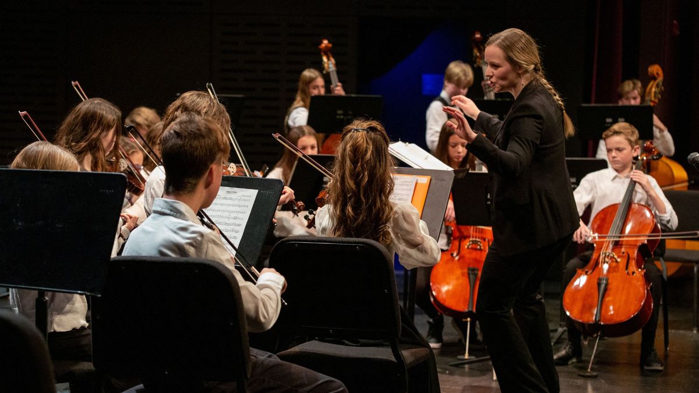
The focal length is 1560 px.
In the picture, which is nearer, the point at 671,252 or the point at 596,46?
the point at 671,252

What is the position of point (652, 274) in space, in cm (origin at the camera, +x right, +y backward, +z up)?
(160, -824, -41)

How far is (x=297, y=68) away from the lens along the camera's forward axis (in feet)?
45.5

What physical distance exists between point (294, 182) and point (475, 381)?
1.35 meters

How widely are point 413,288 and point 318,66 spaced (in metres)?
6.85

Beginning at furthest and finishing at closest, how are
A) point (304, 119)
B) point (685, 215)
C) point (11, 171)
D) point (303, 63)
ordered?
point (303, 63) > point (304, 119) > point (685, 215) > point (11, 171)

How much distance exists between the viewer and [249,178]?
5.20m

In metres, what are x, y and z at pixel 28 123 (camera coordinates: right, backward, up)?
(-1.29, -6.26, 0.29)

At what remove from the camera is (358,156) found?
5.02 metres

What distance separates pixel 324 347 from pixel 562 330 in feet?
13.9

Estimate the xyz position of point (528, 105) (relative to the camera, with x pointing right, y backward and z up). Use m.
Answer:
(0.64, -5.56, 0.33)

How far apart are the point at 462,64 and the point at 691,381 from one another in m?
4.78

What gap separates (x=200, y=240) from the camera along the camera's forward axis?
366 centimetres

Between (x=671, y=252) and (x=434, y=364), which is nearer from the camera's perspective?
(x=434, y=364)

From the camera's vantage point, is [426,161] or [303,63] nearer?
[426,161]

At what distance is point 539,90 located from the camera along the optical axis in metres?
5.66

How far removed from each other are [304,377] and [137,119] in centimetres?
658

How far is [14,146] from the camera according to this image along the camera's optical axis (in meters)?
14.0

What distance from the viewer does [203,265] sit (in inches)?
134

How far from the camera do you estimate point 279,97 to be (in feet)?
45.7

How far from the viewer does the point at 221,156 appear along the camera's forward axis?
3.87 metres

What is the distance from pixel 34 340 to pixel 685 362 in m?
6.29

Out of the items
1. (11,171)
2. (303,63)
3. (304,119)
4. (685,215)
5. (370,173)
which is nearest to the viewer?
(11,171)
